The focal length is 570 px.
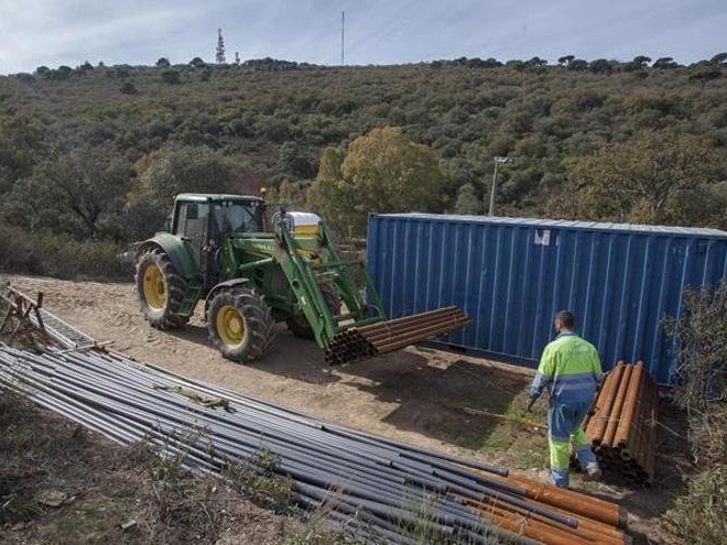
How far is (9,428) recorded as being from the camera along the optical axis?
454 cm

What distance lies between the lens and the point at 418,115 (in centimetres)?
4529

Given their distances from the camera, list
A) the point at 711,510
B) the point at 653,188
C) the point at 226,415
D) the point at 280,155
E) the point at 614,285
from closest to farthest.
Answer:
the point at 711,510
the point at 226,415
the point at 614,285
the point at 653,188
the point at 280,155

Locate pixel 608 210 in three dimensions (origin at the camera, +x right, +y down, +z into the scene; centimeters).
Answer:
(802, -202, 1913)

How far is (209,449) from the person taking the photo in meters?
4.60

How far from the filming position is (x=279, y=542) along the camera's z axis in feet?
11.5

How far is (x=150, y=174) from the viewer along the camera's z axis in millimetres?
22436

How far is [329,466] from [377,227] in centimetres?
541

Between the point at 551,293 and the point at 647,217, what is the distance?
10.5 meters

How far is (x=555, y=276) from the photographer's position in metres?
7.98

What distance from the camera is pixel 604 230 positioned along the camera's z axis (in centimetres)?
759

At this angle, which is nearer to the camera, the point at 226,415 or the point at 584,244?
the point at 226,415

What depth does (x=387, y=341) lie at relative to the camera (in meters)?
6.89

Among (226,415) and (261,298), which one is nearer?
(226,415)

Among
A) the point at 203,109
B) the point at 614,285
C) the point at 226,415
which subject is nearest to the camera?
the point at 226,415

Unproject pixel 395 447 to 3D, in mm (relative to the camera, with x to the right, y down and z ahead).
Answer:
(281, 1545, 5032)

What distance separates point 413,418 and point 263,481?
2.82 metres

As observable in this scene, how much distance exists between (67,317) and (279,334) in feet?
13.3

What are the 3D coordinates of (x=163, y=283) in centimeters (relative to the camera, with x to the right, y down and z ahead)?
(-352, 19, 979)

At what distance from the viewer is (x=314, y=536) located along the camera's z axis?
3.54 m

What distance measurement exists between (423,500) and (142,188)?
21.4m

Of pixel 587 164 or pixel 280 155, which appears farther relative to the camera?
pixel 280 155

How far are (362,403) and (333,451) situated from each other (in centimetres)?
222
